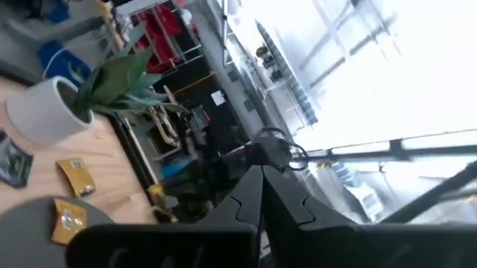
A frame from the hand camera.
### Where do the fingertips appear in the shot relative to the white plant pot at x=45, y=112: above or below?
Below

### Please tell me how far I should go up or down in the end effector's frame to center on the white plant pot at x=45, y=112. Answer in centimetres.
Down 3.3 centimetres

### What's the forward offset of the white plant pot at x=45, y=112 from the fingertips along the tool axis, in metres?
About 0.253 metres

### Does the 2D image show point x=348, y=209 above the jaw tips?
No

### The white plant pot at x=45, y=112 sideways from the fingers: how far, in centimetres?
Left 30.6 centimetres

